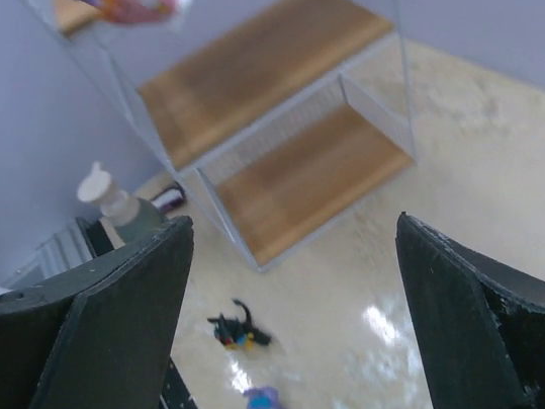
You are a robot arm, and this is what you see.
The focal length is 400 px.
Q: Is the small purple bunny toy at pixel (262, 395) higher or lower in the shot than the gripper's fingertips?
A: lower
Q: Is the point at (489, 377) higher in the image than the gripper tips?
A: no
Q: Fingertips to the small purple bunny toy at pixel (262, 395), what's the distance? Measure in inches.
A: 14.4 inches
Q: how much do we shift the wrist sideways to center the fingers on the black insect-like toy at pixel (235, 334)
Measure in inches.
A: 3.0 inches left
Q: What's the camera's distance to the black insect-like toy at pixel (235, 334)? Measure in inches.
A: 19.6 inches
